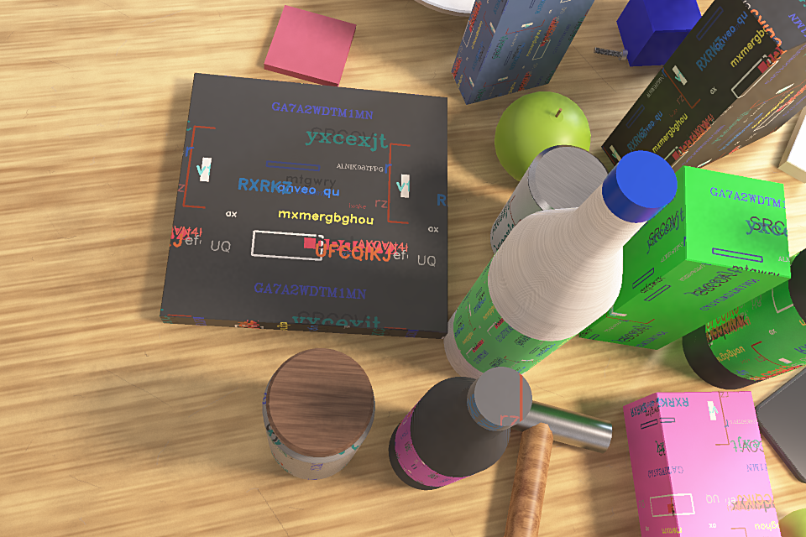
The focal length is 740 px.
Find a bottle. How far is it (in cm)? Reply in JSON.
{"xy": [458, 428], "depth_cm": 41.1}
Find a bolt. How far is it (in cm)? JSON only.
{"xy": [612, 53], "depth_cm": 74.2}
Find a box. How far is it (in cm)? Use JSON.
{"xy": [698, 258], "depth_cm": 46.5}
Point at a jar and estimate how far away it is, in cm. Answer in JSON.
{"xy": [317, 412], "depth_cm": 43.9}
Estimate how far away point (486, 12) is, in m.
0.607
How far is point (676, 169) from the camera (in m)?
0.661
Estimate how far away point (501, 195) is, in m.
0.675
